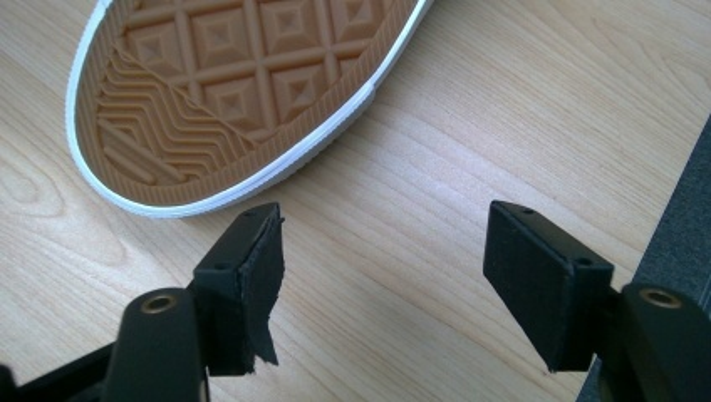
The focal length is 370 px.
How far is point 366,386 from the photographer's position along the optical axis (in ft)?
0.470

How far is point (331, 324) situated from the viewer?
5.88 inches

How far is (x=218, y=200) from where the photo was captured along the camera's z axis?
0.129m

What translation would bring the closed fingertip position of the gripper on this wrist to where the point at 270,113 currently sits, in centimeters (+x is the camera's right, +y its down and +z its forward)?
(-3.8, -3.7, 1.4)

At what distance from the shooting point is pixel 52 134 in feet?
0.546

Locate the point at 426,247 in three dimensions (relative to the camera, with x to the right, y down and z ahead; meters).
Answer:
(0.031, 0.020, 0.159)

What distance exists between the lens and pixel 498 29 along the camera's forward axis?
0.193 metres

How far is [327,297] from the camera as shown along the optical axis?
15.2cm

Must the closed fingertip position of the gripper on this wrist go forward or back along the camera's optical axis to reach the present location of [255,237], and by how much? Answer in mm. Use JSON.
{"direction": "back", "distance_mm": 29}

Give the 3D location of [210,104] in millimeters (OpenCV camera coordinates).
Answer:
(-50, -33, 126)

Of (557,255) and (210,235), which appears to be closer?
(557,255)

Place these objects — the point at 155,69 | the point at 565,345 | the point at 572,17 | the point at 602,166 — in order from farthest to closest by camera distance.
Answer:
1. the point at 572,17
2. the point at 602,166
3. the point at 155,69
4. the point at 565,345

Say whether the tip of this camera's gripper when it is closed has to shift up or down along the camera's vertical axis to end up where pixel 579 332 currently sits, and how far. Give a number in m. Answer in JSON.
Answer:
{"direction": "down", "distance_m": 0.019}

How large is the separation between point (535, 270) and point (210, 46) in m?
0.121

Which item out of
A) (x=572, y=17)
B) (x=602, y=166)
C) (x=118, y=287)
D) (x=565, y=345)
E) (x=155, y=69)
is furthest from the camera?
(x=572, y=17)

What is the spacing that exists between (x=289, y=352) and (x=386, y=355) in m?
0.039

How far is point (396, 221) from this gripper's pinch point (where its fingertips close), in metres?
0.051

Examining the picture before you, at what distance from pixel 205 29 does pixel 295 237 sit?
86mm

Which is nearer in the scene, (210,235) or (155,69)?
(155,69)

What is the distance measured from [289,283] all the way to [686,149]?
20.0cm

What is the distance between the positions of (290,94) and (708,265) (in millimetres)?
1127

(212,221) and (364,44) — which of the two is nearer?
(364,44)

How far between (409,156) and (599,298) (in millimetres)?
111

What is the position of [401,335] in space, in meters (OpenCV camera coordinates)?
(0.019, 0.055, 0.149)

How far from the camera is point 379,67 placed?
129 millimetres

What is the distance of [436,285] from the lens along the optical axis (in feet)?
0.509

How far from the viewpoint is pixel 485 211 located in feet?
0.541
